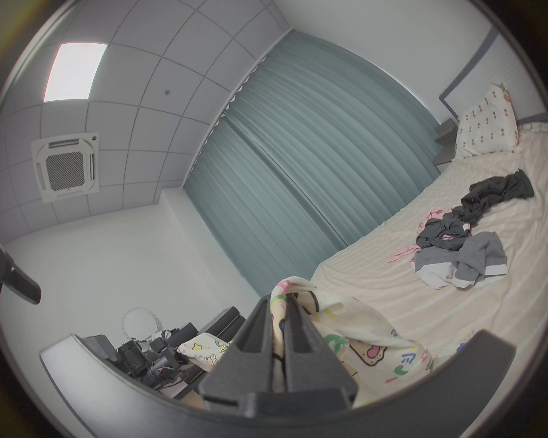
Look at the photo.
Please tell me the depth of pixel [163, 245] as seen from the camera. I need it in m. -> 2.150 m.
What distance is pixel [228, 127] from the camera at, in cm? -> 192.1 cm.
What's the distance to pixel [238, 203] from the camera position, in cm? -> 209.5 cm.
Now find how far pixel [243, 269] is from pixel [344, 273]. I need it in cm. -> 177.4 cm.
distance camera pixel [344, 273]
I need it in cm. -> 91.6 cm.
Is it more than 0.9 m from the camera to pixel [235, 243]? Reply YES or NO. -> YES.
